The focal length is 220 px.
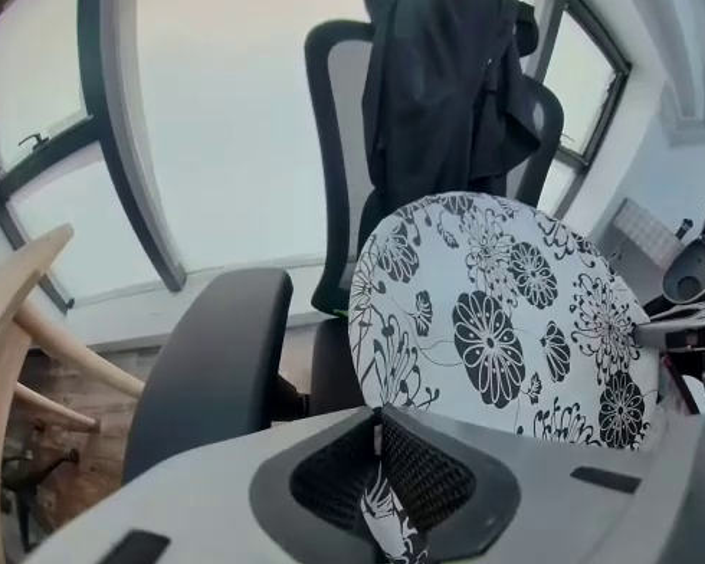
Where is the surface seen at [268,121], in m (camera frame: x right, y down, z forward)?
(-0.307, -0.580, 0.677)

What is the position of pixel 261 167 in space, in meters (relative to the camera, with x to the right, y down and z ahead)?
(-0.360, -0.451, 0.785)

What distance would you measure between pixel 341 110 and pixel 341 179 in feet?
0.370

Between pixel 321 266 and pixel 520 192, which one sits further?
pixel 321 266

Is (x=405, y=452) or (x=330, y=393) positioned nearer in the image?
(x=405, y=452)

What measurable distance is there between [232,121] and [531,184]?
92.9 cm

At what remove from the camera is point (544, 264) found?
0.189 meters

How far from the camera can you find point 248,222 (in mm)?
931

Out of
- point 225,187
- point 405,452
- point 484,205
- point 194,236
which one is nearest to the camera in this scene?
point 405,452

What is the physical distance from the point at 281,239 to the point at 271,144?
16.97 inches

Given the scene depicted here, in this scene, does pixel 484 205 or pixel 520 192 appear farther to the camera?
pixel 520 192

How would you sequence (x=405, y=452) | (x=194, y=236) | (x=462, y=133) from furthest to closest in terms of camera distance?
1. (x=194, y=236)
2. (x=462, y=133)
3. (x=405, y=452)

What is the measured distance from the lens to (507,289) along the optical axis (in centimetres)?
17.4

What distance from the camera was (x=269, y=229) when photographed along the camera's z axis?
0.982 meters

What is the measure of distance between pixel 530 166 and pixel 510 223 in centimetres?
31.4

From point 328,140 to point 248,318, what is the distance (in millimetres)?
301

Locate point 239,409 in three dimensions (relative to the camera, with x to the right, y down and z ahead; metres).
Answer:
(-0.064, 0.070, 0.104)

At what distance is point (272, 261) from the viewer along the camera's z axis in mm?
1101

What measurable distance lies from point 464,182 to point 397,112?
154mm

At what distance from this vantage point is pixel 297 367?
0.828 m

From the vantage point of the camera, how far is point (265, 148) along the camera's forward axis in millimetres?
741

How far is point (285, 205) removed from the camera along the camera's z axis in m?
0.917

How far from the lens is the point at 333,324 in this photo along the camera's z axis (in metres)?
0.470
